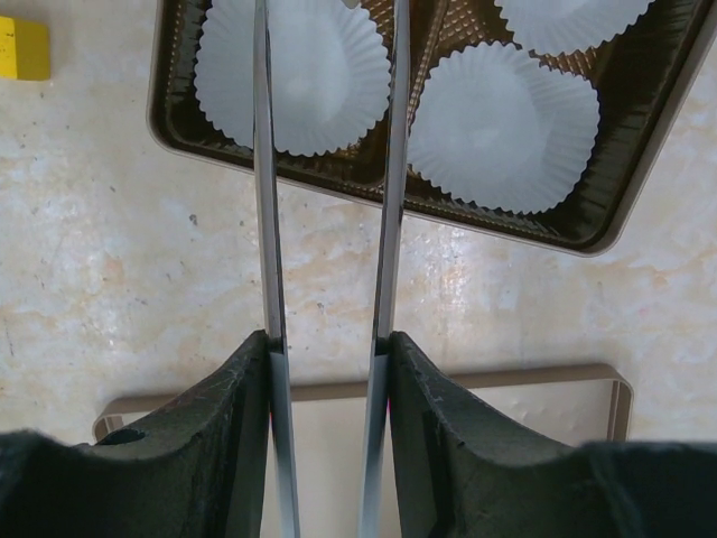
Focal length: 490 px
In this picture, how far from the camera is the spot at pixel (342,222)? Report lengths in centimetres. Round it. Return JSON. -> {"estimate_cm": 26}
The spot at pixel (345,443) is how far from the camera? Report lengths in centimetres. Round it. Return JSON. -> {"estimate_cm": 30}
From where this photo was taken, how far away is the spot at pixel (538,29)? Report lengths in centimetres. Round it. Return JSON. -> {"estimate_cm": 20}
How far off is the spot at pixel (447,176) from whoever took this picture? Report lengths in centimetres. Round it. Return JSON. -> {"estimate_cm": 23}
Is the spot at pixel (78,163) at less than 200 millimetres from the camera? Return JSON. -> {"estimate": false}
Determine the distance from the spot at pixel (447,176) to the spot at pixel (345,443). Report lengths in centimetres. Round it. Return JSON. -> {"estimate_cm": 18}
